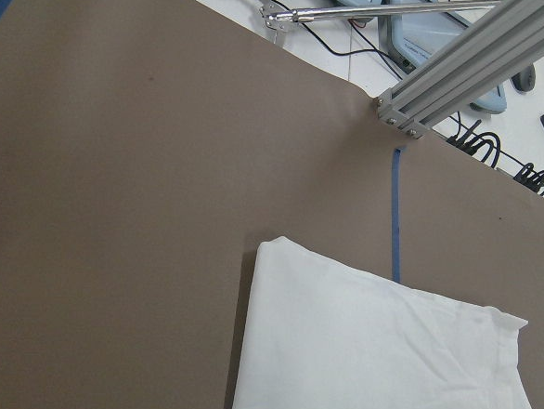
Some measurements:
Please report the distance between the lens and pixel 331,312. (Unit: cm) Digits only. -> 36.9
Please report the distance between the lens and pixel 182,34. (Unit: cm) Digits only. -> 40.0
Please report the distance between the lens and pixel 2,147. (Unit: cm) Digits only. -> 28.3
